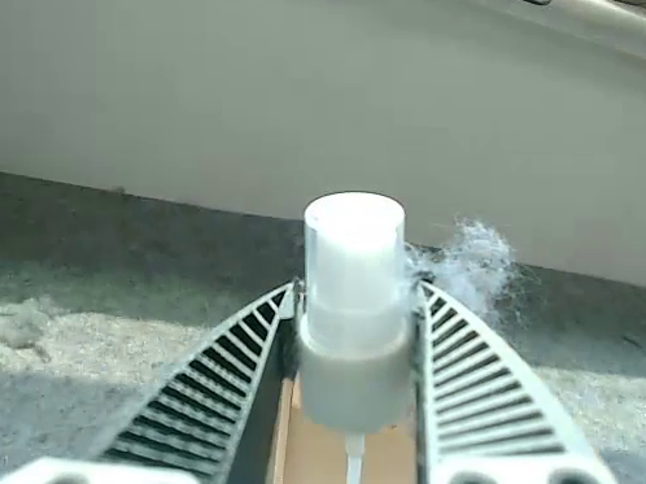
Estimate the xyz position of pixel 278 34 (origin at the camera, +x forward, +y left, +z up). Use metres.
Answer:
(0.441, 0.034, 0.158)

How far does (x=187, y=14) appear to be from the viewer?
0.423 m

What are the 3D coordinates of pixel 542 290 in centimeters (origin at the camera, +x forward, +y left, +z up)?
(60.1, -22.4, -4.9)

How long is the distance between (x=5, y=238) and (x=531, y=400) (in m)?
0.423

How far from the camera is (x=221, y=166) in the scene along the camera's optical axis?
0.507m

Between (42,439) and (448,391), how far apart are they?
291mm

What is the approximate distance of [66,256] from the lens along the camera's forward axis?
1.415 ft

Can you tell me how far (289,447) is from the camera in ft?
1.198

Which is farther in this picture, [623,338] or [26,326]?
[623,338]

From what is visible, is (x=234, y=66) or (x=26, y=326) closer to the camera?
(x=26, y=326)

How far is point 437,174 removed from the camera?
0.544m

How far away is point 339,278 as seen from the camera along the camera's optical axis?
119 millimetres

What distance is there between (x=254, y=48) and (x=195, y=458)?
0.401 meters

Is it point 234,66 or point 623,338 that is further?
point 623,338

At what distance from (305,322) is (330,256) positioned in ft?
0.064

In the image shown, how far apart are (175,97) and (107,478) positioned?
421 mm

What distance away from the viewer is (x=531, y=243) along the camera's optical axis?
0.614 meters

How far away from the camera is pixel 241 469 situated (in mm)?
93

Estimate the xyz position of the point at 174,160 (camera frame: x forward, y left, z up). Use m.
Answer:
(0.497, 0.127, 0.070)

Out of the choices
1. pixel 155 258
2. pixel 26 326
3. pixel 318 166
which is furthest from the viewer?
pixel 318 166

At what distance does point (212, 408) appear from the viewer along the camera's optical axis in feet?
0.321

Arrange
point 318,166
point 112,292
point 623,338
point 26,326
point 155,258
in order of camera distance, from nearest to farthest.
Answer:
1. point 26,326
2. point 112,292
3. point 155,258
4. point 318,166
5. point 623,338

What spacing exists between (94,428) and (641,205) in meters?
0.544
